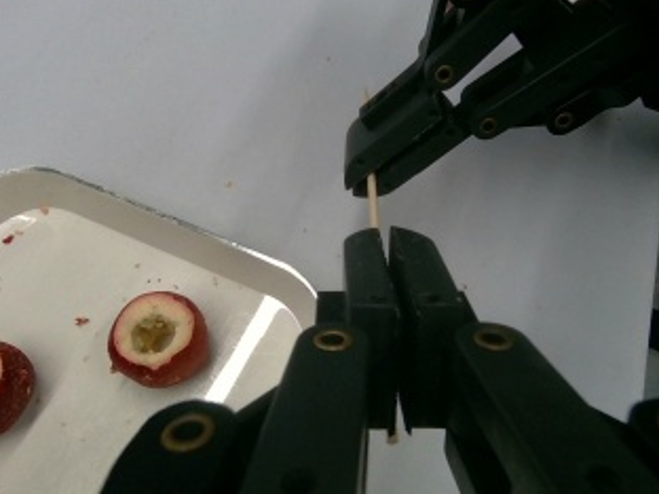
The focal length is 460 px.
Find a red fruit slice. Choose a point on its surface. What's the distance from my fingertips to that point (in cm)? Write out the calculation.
Where the fingertips would meet: at (377, 266), depth ≈ 11.2 cm
Red fruit slice: at (159, 330), depth ≈ 14.8 cm
Forward = object depth − fingertip depth = 14.8 − 11.2 = 3.6 cm
Right of the fingertips ≈ -6.7 cm
Down from the fingertips ≈ 2.3 cm
Distance = √(forward² + right² + down²) = √(3.6² + (-6.7)² + 2.3²) = 7.9 cm
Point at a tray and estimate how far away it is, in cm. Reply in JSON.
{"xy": [20, 271], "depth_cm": 17.2}
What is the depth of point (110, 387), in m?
0.155
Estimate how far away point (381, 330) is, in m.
0.076
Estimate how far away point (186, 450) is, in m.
0.054
